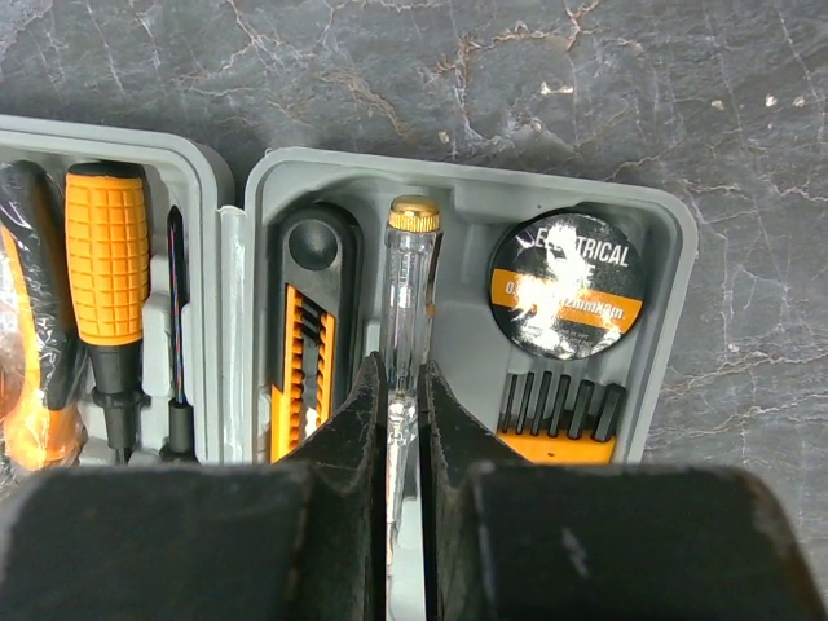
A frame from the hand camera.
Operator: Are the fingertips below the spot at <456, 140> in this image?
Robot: yes
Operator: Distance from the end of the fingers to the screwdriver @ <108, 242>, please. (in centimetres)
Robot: 9.7
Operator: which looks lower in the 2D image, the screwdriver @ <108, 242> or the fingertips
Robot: the fingertips
